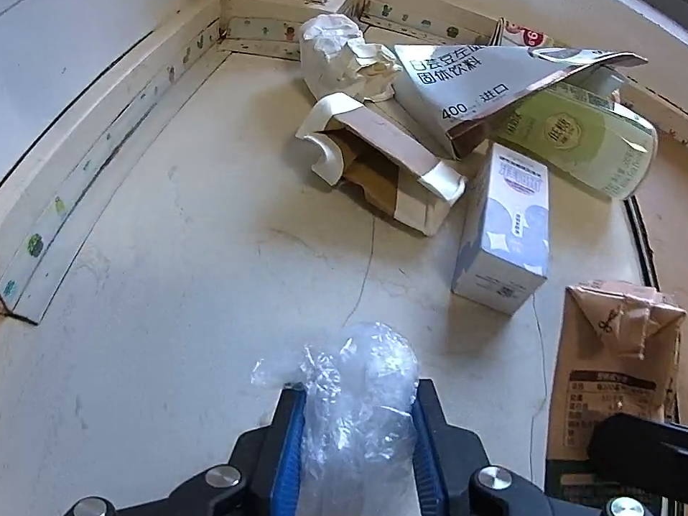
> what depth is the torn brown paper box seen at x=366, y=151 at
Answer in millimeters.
The depth is 220 mm.
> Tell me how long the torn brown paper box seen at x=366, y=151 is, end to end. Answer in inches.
I'd put the torn brown paper box seen at x=366, y=151 at 3.4 in.
